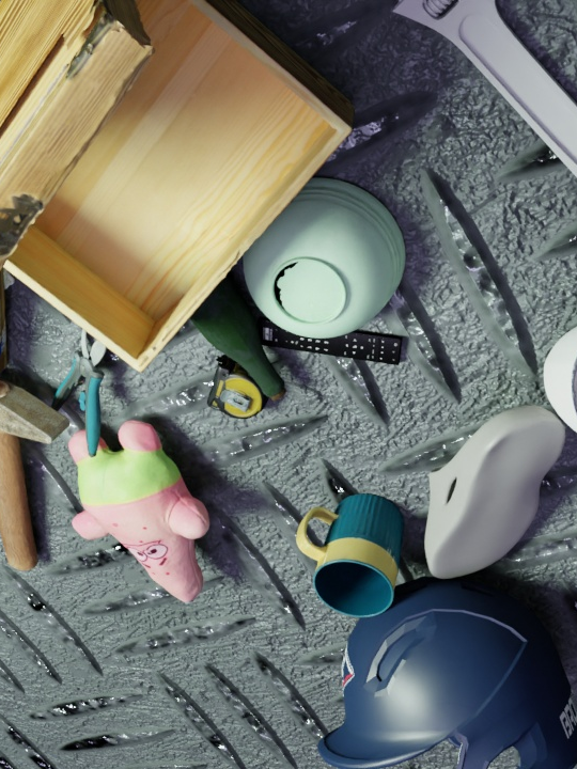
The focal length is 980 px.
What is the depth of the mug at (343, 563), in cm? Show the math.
Edges: (358, 493), (358, 617)
True span parallel to the image plane ≈ 13.2 cm
Span in the image = 617 - 493 = 124 px
Distance = focal length · true span / span in the image = 980 · 13.2 / 124 = 104.3 cm
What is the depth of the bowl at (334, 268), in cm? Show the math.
Edges: (381, 202), (273, 323)
True span parallel to the image plane ≈ 14.4 cm
Span in the image = √((381 - 273)² + (323 - 202)²) = 162 px
Distance = focal length · true span / span in the image = 980 · 14.4 / 162 = 87.1 cm
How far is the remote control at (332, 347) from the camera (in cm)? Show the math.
Edges: (259, 329), (404, 350)
True span parallel to the image plane ≈ 14.2 cm
Span in the image = √((404 - 259)² + (350 - 329)²) = 147 px
Distance = focal length · true span / span in the image = 980 · 14.2 / 147 = 94.7 cm
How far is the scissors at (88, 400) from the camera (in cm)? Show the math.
Edges: (97, 341), (88, 454)
True span parallel to the image plane ≈ 12.2 cm
Span in the image = √((97 - 88)² + (454 - 341)²) = 113 px
Distance = focal length · true span / span in the image = 980 · 12.2 / 113 = 105.8 cm
